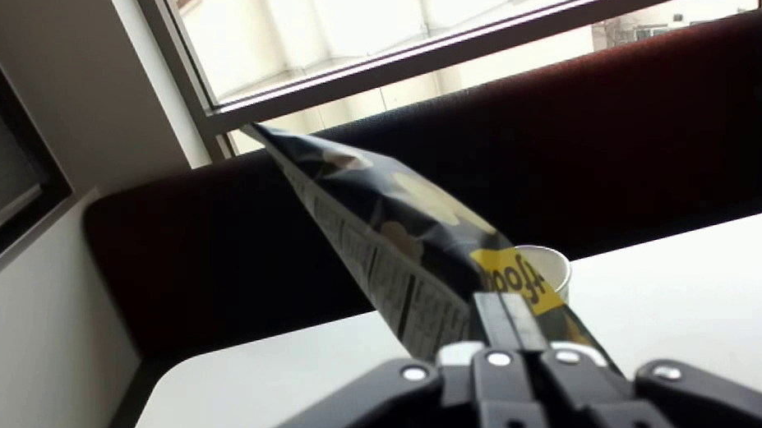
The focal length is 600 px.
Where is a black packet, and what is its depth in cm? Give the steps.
Position in the image: (425, 223)
Edge pixels: (358, 286), (464, 205)
Apparent size = √((464 - 358)² + (286 - 205)²) = 133 px
True size ≈ 4.4 cm
Distance from the camera = focal length × true size / apparent size = 600 × 4.4 / 133 = 19.8 cm
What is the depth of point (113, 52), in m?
1.136
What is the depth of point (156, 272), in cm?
120.0
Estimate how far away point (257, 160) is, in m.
1.099
